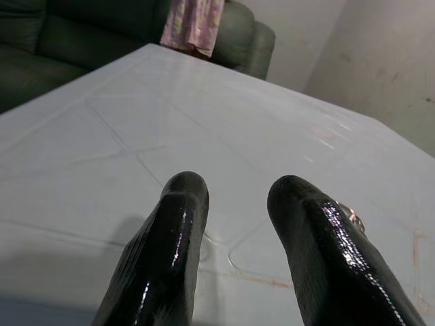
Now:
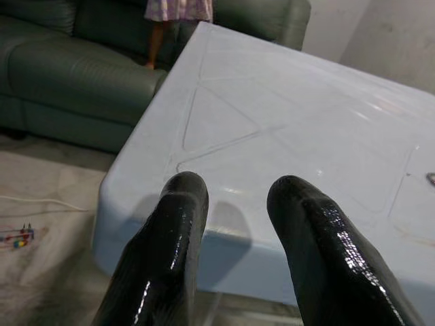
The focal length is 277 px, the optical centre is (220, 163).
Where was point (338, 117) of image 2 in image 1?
[250, 138]
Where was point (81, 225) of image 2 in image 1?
hidden
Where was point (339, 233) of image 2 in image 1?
on the gripper
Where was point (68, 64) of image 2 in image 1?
[20, 82]
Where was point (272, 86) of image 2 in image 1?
[188, 106]
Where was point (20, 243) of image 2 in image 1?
out of view
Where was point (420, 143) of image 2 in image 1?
[335, 166]
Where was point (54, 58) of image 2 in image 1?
[3, 75]
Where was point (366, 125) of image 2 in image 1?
[280, 147]
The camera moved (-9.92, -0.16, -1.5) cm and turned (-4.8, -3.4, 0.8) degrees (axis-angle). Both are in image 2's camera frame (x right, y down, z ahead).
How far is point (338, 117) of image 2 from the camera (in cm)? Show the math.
Same point in image 1: (250, 138)
Lens distortion: small
Without the rotation = (250, 138) rotated by (4.8, 3.4, -0.8) degrees = (267, 114)
Parallax in x = 267 - 338 = -71 px
Pixels from centre = 267 - 220 = 47 px
Depth = (focal length * move right - pixels from centre * move ahead) / parallax = (277 * (-9.92) - 47 * (-1.5)) / (-71) = (-2747.84 - (-70.5)) / (-71) = -2677.34 / (-71) = 37.7 cm
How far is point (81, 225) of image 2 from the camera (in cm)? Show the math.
Same point in image 1: hidden, so can't triangulate
Estimated depth ≈ 95.3 cm
